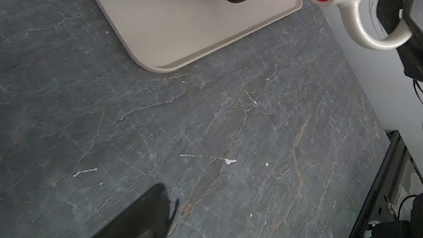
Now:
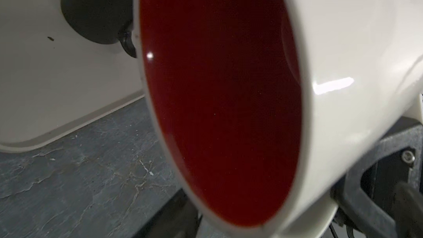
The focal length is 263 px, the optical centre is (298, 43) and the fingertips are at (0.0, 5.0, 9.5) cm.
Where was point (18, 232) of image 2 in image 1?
[169, 131]
